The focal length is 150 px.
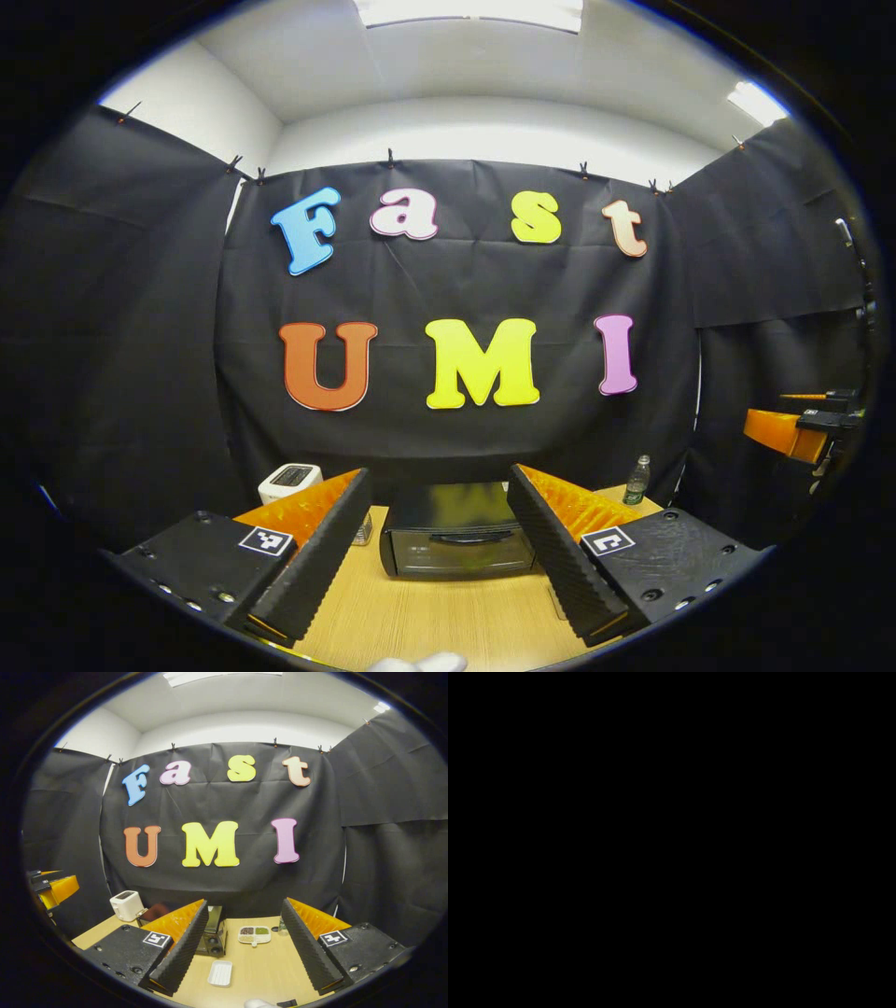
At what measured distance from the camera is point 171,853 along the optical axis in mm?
921

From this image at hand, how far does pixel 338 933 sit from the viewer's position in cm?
5.3

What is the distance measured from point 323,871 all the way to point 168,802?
3.857 feet

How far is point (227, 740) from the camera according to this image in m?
0.949

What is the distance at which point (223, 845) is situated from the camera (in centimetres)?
91.6

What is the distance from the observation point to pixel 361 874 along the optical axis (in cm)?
60.4

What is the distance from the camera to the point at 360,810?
2.023 feet

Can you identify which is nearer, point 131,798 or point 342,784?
point 342,784

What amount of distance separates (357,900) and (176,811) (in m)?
1.374

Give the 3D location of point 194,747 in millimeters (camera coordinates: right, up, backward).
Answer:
(-264, 818, -951)

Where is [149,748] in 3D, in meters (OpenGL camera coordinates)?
(-0.718, 0.927, -0.984)

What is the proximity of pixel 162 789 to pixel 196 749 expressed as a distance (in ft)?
1.433

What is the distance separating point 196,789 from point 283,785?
57.9 centimetres

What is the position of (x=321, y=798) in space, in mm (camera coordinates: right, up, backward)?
(673, 337, -850)

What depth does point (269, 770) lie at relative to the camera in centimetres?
91.2

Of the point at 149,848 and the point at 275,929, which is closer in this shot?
the point at 275,929

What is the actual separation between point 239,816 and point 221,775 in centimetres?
34.7

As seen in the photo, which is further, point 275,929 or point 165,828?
point 165,828

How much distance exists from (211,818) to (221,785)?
26.4 centimetres

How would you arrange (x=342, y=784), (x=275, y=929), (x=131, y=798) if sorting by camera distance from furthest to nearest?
(x=131, y=798), (x=342, y=784), (x=275, y=929)

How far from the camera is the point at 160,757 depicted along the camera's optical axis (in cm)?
95.7

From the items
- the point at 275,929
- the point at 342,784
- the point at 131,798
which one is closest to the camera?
the point at 275,929

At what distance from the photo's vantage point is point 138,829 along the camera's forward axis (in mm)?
943
